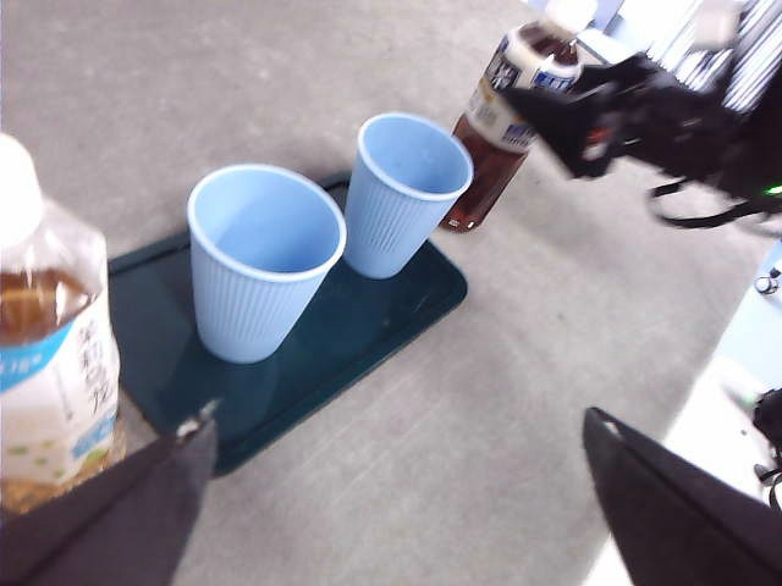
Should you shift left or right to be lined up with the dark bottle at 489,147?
Pretty sure it's right.
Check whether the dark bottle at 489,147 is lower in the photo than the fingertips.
No.
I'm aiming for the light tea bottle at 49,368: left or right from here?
Going by the photo, left.
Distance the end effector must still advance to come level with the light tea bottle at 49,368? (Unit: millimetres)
Around 53 millimetres forward.
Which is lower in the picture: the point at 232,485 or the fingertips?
In the picture, the point at 232,485 appears lower than the fingertips.
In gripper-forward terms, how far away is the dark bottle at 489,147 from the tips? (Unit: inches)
13.9 inches along the approach axis.
